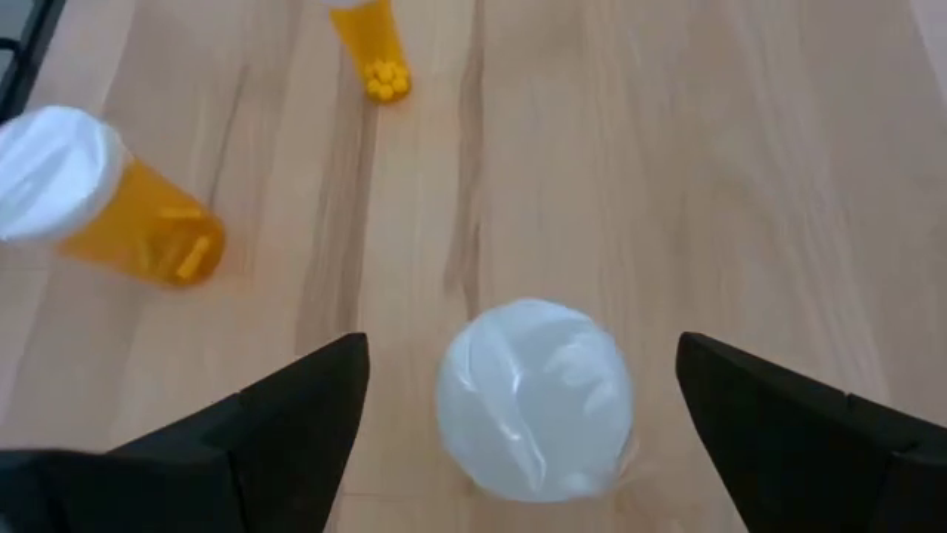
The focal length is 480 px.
best vertical move in the frame to get closer to the white cap seen at x=61, y=147: up
The correct sideways move for the gripper to avoid the bottle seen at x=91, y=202 is to the right.
From the camera's view, the hand is located, with respect to the white cap seen at x=61, y=147, on the right.
